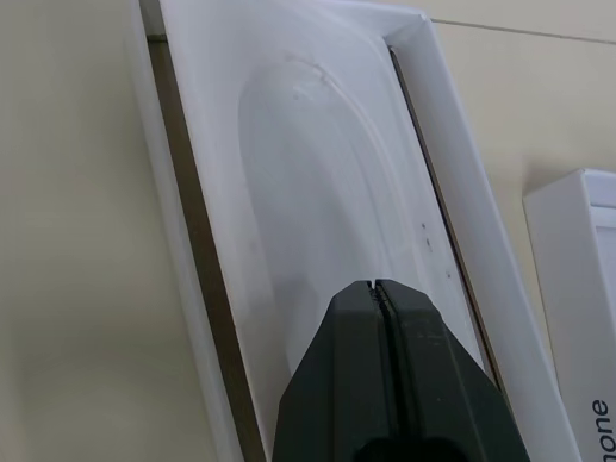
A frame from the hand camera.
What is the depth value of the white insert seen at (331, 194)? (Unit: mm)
I'd estimate 140 millimetres.
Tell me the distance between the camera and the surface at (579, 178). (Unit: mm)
Roughly 158 millimetres.
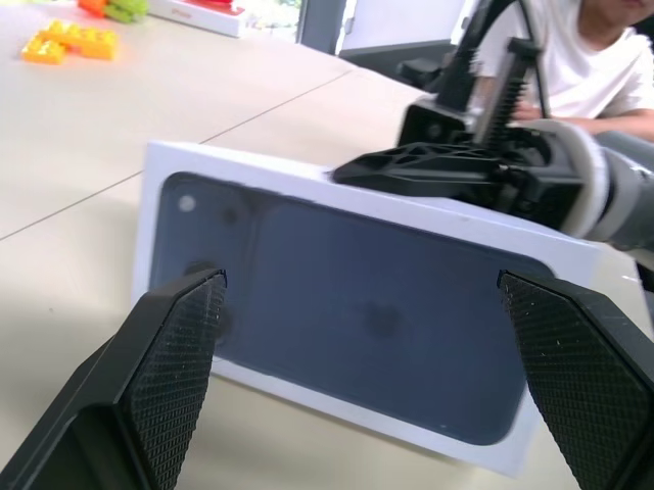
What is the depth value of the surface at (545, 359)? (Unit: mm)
I'd estimate 81 millimetres.
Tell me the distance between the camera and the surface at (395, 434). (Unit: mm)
Roughly 164 millimetres.
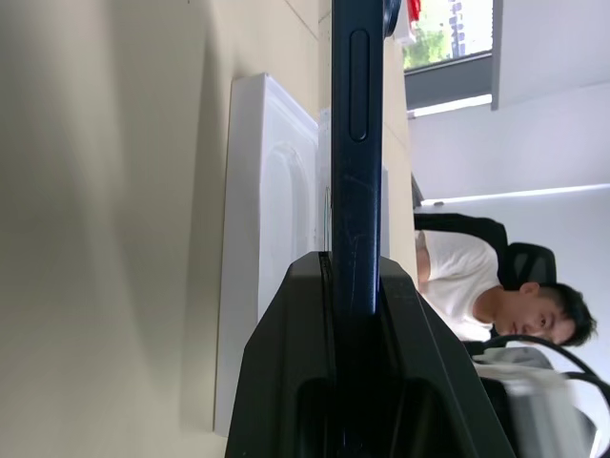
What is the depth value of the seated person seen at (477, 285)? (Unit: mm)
I'd estimate 1057 millimetres.
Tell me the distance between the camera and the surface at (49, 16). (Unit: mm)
Roughly 106 millimetres.
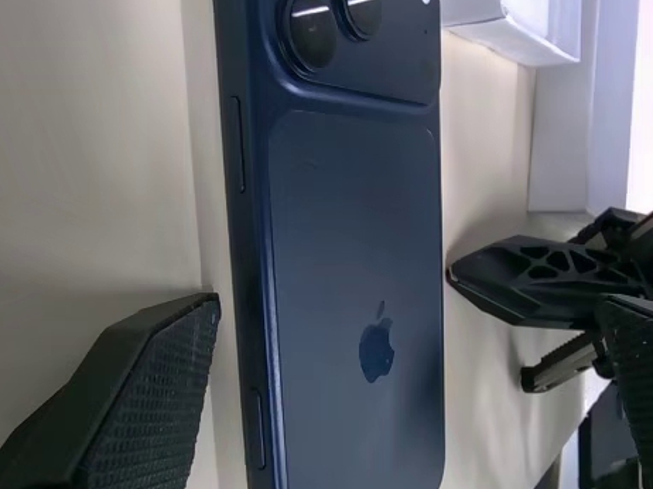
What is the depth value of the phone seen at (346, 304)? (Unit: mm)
I'd estimate 119 millimetres.
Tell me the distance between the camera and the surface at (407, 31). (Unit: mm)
Roughly 134 millimetres.
